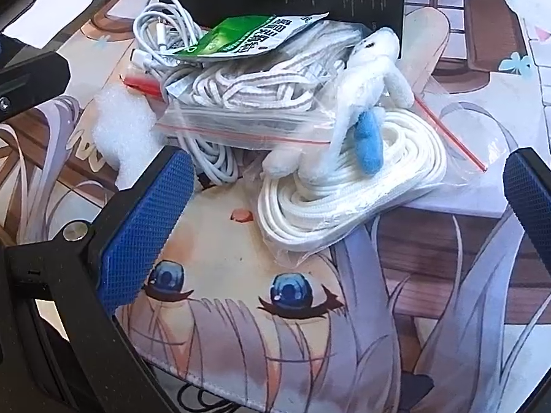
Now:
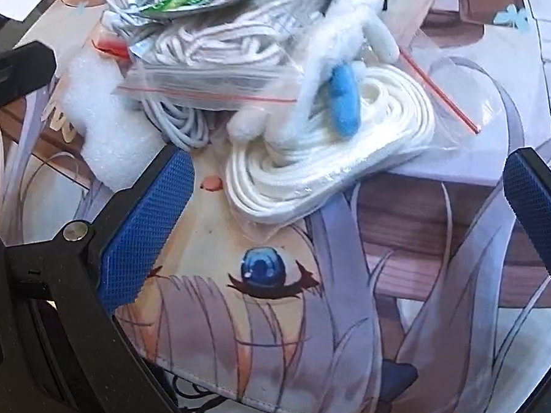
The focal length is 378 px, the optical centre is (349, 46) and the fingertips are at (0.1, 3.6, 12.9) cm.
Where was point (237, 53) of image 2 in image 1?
[273, 99]
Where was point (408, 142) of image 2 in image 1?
[423, 179]
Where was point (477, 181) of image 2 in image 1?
[484, 214]
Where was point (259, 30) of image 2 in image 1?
[293, 79]
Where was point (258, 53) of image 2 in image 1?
[292, 99]
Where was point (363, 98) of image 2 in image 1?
[384, 140]
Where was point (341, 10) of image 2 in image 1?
[363, 60]
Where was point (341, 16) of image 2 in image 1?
[365, 67]
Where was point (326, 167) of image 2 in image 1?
[352, 201]
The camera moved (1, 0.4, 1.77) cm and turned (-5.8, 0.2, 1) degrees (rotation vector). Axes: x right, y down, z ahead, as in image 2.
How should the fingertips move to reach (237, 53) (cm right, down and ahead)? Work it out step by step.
Match in image 1: (273, 99)
Lens distortion: small
Corrected for the turn = (273, 99) rotated by (5.8, -0.2, -1) degrees = (273, 62)
Parallax in x = 273 - 237 = 36 px
Pixels from centre = 273 - 349 = -76 px
Depth = (focal length * move right - pixels from centre * move ahead) / parallax = (378 * 1 - (-76) * 1.77) / 36 = (378 - (-134.52)) / 36 = 512.52 / 36 = 14.2 cm
Right of the camera: about -4.4 cm
Down from the camera: about 0.3 cm
From the fingertips = (right, down, depth) - fingertips = (-4.4, 0.3, 14.2) - (0.1, 3.6, 12.9) = (-4.5, -3.3, 1.3) cm
Between the fingers? no
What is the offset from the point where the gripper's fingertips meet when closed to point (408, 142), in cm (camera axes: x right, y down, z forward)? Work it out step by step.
Match in image 1: (423, 179)
Lens distortion: too large to triangulate
Estimated depth: about 14.3 cm
Right of the camera = (x - centre x) * depth / focal length = (408 - 349) * 14.3 / 378 = 2.2 cm
Down from the camera = (y - centre y) * depth / focal length = (142 - 46) * 14.3 / 378 = 3.6 cm
From the fingertips = (right, down, depth) - fingertips = (2.2, 3.6, 14.3) - (0.1, 3.6, 12.9) = (2.1, 0.0, 1.4) cm
Between the fingers? maybe
